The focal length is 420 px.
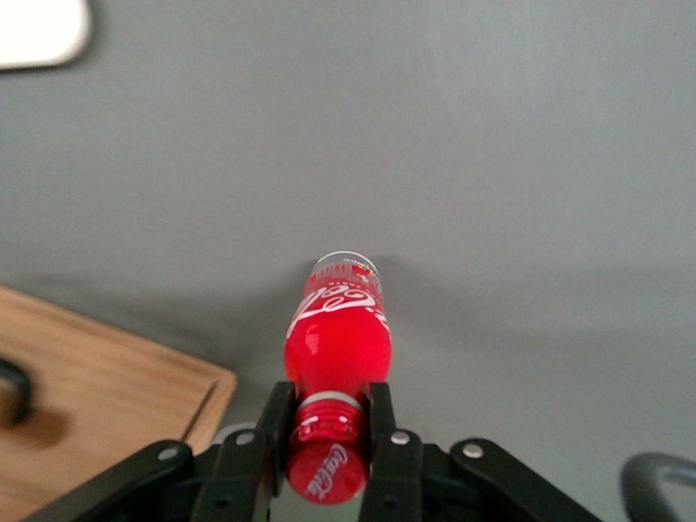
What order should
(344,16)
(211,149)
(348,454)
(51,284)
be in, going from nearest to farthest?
1. (348,454)
2. (344,16)
3. (211,149)
4. (51,284)

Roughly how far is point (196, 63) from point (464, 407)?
1.221ft

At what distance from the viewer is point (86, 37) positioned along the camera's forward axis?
30.3cm

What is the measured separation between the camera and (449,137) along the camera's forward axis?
33.0cm

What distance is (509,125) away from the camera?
32.9cm

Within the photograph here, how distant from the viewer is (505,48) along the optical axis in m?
0.31

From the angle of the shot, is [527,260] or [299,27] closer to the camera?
[299,27]

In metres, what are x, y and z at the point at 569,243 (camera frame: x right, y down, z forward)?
(0.185, -0.016, 0.356)

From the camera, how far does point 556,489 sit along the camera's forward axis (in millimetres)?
87

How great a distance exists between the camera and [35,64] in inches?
12.08

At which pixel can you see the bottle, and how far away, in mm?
[336,337], 177 mm

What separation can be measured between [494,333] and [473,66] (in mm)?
224

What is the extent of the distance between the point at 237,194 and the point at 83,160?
0.12 metres

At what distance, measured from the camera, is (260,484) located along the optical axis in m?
0.10

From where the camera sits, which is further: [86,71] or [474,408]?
[474,408]

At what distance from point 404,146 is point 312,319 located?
7.54 inches

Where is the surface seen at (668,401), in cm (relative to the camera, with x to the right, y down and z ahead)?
(30.7, 13.7, 40.4)

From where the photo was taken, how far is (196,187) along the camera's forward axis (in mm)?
335
